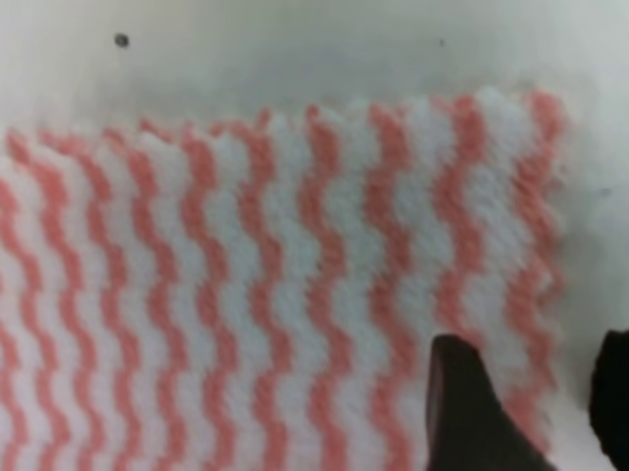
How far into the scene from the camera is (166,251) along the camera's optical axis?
14.1 centimetres

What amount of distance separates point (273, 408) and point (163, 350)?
0.102ft

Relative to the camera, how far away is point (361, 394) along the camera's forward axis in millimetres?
135

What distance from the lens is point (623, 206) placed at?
0.110m

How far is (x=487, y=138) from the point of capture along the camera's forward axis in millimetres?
114

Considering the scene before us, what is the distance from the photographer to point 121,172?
14.0 centimetres

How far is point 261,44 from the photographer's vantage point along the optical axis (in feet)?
0.398

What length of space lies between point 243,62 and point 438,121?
0.137 feet

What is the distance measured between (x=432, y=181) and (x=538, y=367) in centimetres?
4.4

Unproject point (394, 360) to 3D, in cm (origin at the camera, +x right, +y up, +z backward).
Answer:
(2.0, -2.3, -13.1)

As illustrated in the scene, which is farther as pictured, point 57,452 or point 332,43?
point 57,452

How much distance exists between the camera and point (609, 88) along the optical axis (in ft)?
0.348

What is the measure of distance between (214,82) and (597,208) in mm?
80

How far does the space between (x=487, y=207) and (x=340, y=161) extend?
31mm

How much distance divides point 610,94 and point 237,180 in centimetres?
7.4

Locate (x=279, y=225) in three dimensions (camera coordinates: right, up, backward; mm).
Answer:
(-5, 6, -131)

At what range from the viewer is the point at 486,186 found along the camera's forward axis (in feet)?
0.381

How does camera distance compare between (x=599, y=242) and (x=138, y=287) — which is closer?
(x=599, y=242)

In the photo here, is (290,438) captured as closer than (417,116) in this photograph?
No

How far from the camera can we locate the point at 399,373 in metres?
0.131

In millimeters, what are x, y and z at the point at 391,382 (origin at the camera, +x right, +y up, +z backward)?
(20, -29, -132)
